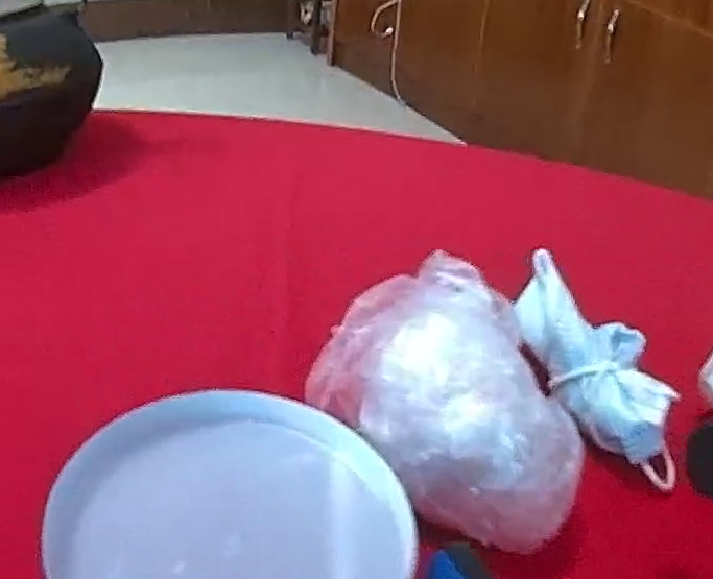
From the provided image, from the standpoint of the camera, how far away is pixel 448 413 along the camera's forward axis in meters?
0.16

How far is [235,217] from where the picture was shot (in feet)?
1.00

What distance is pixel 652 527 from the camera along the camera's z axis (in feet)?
0.62

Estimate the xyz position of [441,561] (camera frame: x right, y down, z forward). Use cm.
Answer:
(1.7, 4.8, 10.8)

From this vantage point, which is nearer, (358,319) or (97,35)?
(358,319)

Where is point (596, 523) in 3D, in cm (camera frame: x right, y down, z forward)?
(8.1, 7.0, 18.6)

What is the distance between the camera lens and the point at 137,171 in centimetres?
33.4

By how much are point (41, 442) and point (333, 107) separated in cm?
180.3

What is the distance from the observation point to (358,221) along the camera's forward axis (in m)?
0.32

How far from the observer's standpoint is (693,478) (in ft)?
0.47

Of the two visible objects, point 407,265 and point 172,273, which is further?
point 407,265

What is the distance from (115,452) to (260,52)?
243.1 cm

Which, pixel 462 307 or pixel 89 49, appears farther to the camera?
pixel 89 49

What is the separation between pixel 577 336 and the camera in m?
0.21

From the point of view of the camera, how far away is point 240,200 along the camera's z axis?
0.32m

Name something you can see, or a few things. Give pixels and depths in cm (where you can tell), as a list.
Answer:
- knotted light-blue face mask (595, 358): 21.1 cm
- crumpled clear plastic bag (448, 406)

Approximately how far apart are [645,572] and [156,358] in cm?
18.0

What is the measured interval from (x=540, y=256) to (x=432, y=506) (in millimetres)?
105
